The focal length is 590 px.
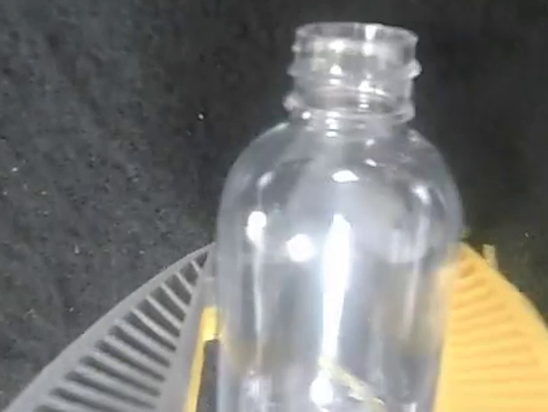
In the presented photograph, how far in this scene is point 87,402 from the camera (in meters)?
0.09

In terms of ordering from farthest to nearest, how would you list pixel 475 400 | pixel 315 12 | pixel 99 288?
pixel 99 288 > pixel 315 12 > pixel 475 400

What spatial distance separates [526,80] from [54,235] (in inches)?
4.19

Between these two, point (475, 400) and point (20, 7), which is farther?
point (20, 7)

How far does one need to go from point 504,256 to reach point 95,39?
0.10 meters

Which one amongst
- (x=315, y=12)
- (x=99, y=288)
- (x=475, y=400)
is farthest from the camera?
(x=99, y=288)

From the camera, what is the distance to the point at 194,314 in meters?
0.11

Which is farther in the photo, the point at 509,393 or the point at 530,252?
the point at 530,252

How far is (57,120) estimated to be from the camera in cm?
12.6

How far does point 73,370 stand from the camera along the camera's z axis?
0.304 feet

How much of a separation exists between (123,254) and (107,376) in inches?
1.88

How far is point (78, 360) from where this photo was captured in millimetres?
95

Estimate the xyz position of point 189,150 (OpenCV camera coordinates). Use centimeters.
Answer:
(-1.8, -1.2, 12.5)

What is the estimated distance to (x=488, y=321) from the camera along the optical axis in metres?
0.10

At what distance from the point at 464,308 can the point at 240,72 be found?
0.06 m

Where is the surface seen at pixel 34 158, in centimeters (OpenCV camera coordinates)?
(-5.2, -1.0, 13.1)

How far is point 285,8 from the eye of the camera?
0.11 metres

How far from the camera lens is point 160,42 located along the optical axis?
11.6cm

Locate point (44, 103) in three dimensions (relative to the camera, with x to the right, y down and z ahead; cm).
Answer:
(-4.8, -2.1, 12.5)

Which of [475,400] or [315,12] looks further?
[315,12]

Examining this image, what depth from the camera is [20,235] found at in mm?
139

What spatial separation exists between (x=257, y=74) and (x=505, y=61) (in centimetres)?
4.8

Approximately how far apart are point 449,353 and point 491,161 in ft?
0.14
